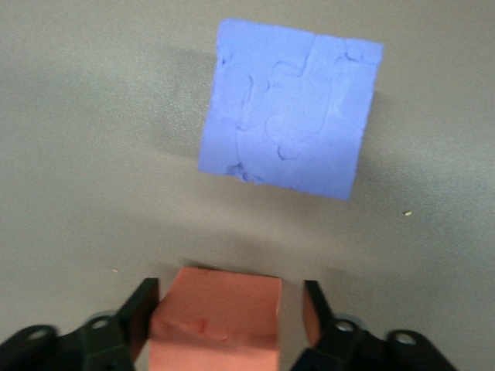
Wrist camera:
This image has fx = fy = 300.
**Question:** How far are the gripper fingertips from the purple-blue cube, in m?
**Answer:** 0.114 m.

**Question:** Does the orange block lie closer than 0.014 m to the tips of the claw? (Y/N)
**Answer:** N.

